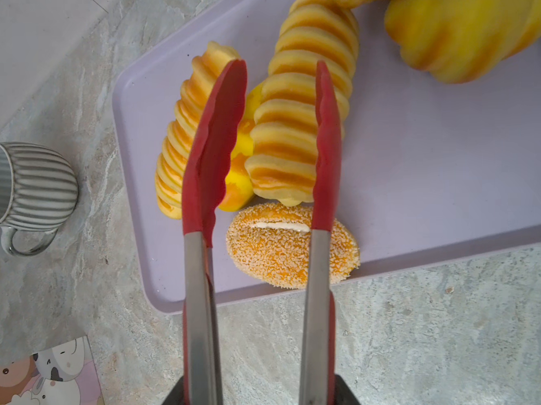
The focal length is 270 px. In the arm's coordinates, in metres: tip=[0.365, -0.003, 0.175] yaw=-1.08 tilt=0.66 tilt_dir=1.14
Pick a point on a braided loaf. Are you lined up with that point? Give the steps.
Braided loaf: pixel (296, 110)
Where the gripper would land if lowered vertically: (255, 391)
Offset right in the picture ≈ -0.010 m (as if seen from straight overhead; perspective puts the point's pixel right of the landing spot)
Offset up in the picture ≈ 0.130 m
Picture right, in the arm's axes = (cos(yaw), sin(yaw)) = (cos(-1.08), sin(-1.08)) = (0.471, -0.882)
Picture up, in the arm's axes = (-sin(yaw), cos(yaw)) = (0.882, 0.471)
Move = offset right × picture right + offset up × picture up = -0.010 × (0.471, -0.882) + 0.130 × (0.882, 0.471) = (0.110, 0.070) m
New position = tip + move = (0.365, -0.003) + (0.110, 0.070) = (0.475, 0.067) m
Distance to move = √(0.110² + 0.070²) = 0.130 m
Lined up (within 0.02 m)? 0.130 ≥ 0.02, so no
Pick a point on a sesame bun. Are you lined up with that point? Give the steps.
Sesame bun: pixel (271, 258)
Where the gripper would land if lowered vertically: (255, 391)
Offset right in the picture ≈ -0.034 m (as if seen from straight overhead; perspective puts the point's pixel right of the landing spot)
Offset up in the picture ≈ 0.038 m
Picture right, in the arm's axes = (cos(yaw), sin(yaw)) = (cos(-1.08), sin(-1.08)) = (0.471, -0.882)
Picture up, in the arm's axes = (-sin(yaw), cos(yaw)) = (0.882, 0.471)
Move = offset right × picture right + offset up × picture up = -0.034 × (0.471, -0.882) + 0.038 × (0.882, 0.471) = (0.018, 0.048) m
New position = tip + move = (0.365, -0.003) + (0.018, 0.048) = (0.383, 0.045) m
Distance to move = √(0.018² + 0.048²) = 0.051 m
Lined up (within 0.02 m)? 0.051 ≥ 0.02, so no
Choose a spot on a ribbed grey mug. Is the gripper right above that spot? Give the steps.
Ribbed grey mug: pixel (25, 183)
Where the gripper would land if lowered vertically: (255, 391)
Offset right in the picture ≈ -0.319 m
Offset up in the picture ≈ 0.115 m
Picture right, in the arm's axes = (cos(yaw), sin(yaw)) = (cos(-1.08), sin(-1.08)) = (0.471, -0.882)
Picture up, in the arm's axes = (-sin(yaw), cos(yaw)) = (0.882, 0.471)
Move = offset right × picture right + offset up × picture up = -0.319 × (0.471, -0.882) + 0.115 × (0.882, 0.471) = (-0.049, 0.336) m
New position = tip + move = (0.365, -0.003) + (-0.049, 0.336) = (0.316, 0.333) m
Distance to move = √((-0.049)² + 0.336²) = 0.340 m
Lined up (within 0.02 m)? 0.340 ≥ 0.02, so no
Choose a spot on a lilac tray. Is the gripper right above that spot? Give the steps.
Lilac tray: pixel (475, 161)
Where the gripper would land if lowered vertically: (255, 391)
Offset right in the picture ≈ 0.102 m
Offset up in the picture ≈ 0.102 m
Picture right, in the arm's axes = (cos(yaw), sin(yaw)) = (cos(-1.08), sin(-1.08)) = (0.471, -0.882)
Picture up, in the arm's axes = (-sin(yaw), cos(yaw)) = (0.882, 0.471)
Move = offset right × picture right + offset up × picture up = 0.102 × (0.471, -0.882) + 0.102 × (0.882, 0.471) = (0.138, -0.042) m
New position = tip + move = (0.365, -0.003) + (0.138, -0.042) = (0.503, -0.045) m
Distance to move = √(0.138² + (-0.042)²) = 0.144 m
Lined up (within 0.02 m)? 0.144 ≥ 0.02, so no
